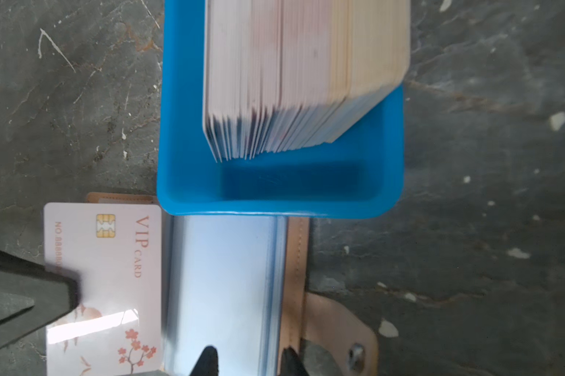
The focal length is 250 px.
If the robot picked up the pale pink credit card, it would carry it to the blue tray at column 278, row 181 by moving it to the right in the frame.
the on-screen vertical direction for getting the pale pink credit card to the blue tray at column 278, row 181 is up
